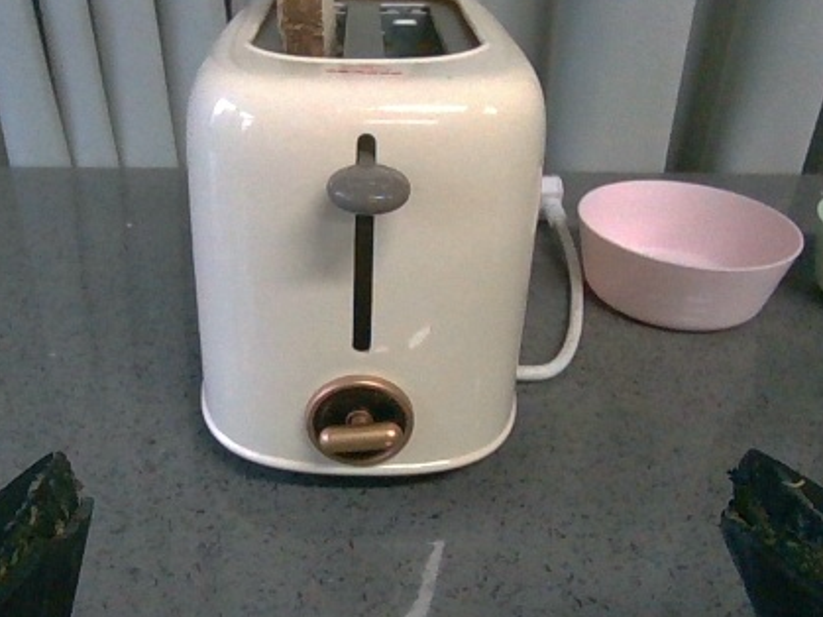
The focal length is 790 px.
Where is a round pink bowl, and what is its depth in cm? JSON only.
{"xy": [696, 281], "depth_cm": 39.0}
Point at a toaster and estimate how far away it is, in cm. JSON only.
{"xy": [364, 179], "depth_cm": 22.4}
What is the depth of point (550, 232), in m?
0.516
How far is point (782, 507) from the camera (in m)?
0.087
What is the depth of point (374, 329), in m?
0.268
